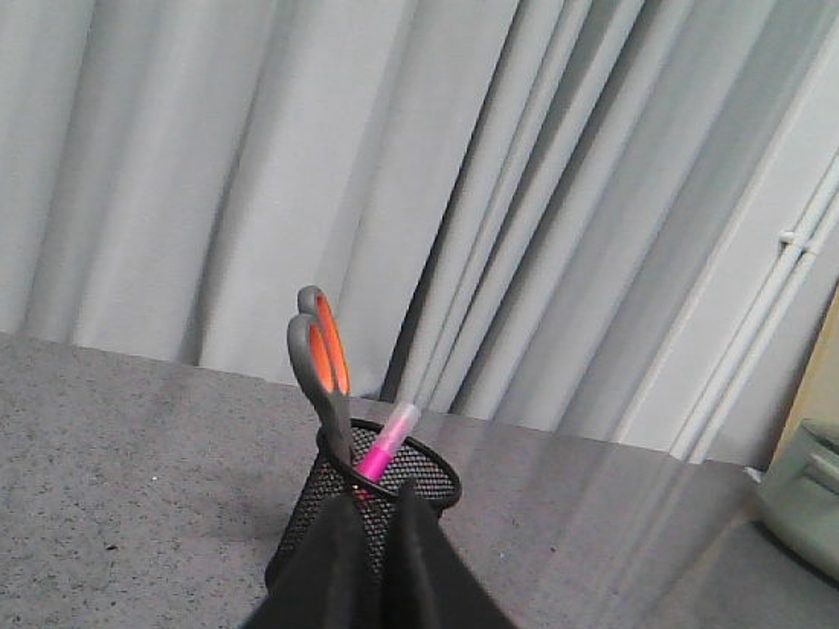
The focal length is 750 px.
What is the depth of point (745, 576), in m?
0.76
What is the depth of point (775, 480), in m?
0.91
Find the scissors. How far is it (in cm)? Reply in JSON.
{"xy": [321, 370], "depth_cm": 40.6}
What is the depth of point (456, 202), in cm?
78.6
